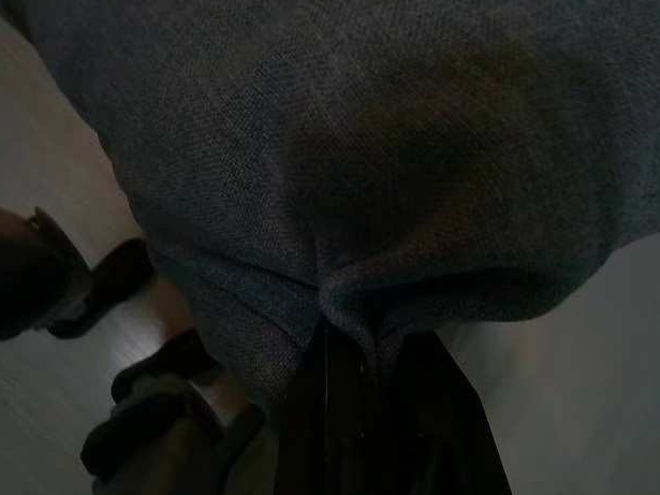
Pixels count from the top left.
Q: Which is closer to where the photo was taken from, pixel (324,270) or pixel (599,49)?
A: pixel (599,49)
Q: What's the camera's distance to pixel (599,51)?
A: about 63mm
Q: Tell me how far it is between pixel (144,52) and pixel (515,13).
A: about 77mm
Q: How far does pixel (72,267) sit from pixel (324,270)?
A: about 319mm
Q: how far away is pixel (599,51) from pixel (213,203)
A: about 75mm
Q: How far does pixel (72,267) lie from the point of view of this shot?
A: about 335mm
